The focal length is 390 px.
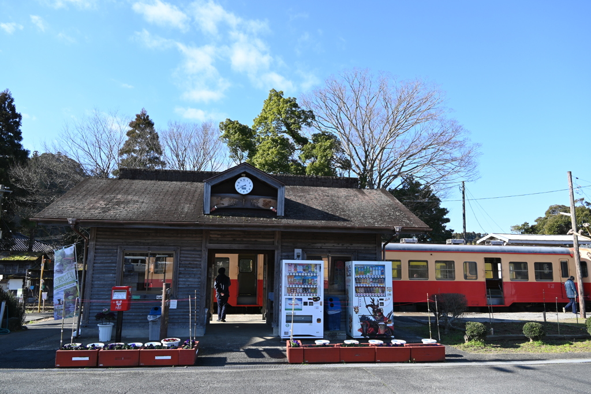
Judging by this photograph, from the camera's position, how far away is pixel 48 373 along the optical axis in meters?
7.34

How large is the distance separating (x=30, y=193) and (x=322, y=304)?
22058mm

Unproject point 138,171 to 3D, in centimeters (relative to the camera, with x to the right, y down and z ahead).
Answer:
(-570, -92, 1422)

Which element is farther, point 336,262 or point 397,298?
point 397,298

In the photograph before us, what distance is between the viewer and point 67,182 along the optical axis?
23609mm

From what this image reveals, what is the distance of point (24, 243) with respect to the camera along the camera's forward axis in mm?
31344

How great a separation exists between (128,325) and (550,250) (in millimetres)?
18773

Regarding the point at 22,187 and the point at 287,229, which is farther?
the point at 22,187

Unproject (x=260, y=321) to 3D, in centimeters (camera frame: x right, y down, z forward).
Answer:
(-126, 441, 1383)

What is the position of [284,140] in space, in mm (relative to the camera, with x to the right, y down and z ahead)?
(-693, -3670, 25359)

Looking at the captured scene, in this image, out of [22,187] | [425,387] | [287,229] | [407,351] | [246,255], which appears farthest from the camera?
[22,187]

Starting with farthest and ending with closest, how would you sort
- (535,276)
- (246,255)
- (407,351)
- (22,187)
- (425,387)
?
(22,187), (535,276), (246,255), (407,351), (425,387)

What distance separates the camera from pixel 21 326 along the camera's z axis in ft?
39.7

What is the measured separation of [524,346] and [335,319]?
496cm

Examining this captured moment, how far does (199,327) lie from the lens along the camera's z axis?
429 inches

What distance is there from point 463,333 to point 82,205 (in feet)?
38.3

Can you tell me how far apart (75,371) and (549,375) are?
9.21 metres

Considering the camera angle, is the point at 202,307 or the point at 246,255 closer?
the point at 202,307

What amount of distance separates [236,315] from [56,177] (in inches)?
627

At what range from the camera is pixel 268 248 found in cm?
1146

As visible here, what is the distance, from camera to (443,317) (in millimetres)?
12398

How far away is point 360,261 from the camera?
35.1 ft

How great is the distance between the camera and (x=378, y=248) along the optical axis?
1208cm
